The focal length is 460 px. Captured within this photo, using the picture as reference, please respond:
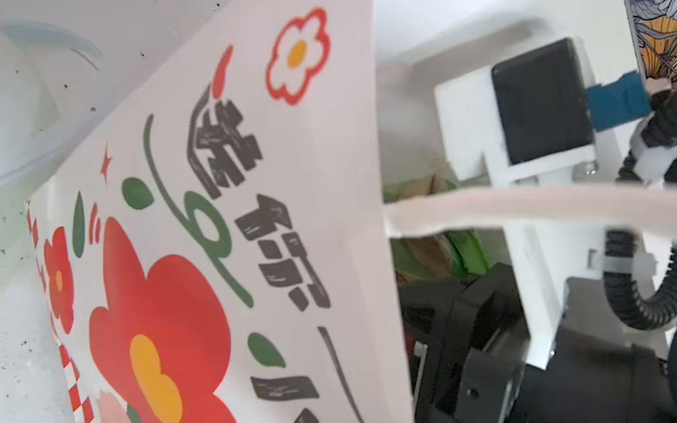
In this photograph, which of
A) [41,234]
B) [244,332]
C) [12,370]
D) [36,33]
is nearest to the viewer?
[244,332]

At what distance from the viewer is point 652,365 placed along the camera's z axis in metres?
0.13

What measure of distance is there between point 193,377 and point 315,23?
4.07 inches

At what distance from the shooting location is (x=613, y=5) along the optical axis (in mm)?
639

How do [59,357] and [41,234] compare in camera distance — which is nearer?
[41,234]

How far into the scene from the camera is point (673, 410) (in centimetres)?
12.2

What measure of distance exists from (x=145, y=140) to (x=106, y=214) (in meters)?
0.04

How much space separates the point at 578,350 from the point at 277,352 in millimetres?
99

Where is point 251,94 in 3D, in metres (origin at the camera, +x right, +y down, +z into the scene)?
(-0.017, -0.022, 0.101)

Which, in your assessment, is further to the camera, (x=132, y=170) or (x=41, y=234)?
(x=41, y=234)

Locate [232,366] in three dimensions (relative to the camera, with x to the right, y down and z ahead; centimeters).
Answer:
(-2.7, 3.9, 12.7)

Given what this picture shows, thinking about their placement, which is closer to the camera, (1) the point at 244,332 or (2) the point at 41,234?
(1) the point at 244,332

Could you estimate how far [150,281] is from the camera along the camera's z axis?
155 mm

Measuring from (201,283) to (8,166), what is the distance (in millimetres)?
248

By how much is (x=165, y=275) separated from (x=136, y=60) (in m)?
0.26

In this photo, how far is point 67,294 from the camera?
0.23 meters

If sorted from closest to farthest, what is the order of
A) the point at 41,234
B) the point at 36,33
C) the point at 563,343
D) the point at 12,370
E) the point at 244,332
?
the point at 244,332
the point at 563,343
the point at 41,234
the point at 12,370
the point at 36,33

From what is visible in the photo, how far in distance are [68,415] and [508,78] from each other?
1.010 feet

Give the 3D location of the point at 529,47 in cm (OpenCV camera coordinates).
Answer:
(6.7, -5.3, 15.6)

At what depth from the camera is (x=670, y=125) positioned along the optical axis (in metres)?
0.12

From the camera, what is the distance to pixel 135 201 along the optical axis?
5.99 inches

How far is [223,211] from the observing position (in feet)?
0.38

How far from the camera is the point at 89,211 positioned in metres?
0.19
